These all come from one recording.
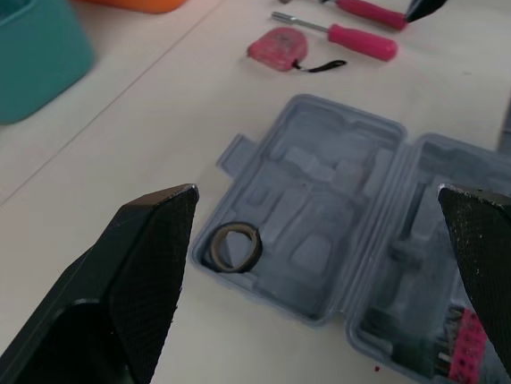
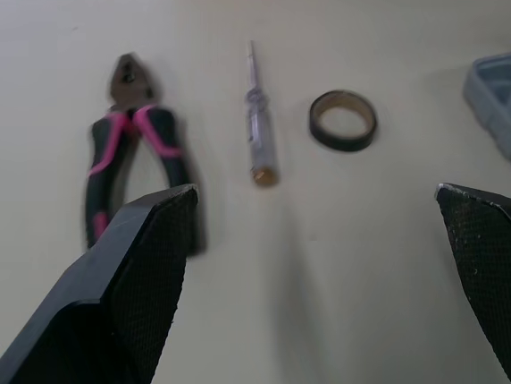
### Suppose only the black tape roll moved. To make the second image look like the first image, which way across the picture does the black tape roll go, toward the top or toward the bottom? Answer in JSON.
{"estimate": "toward the bottom"}

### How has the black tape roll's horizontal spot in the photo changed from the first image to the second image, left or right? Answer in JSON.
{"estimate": "right"}

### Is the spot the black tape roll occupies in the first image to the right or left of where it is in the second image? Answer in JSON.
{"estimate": "left"}

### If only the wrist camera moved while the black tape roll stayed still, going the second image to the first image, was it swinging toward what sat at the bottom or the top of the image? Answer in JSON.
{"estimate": "the top"}

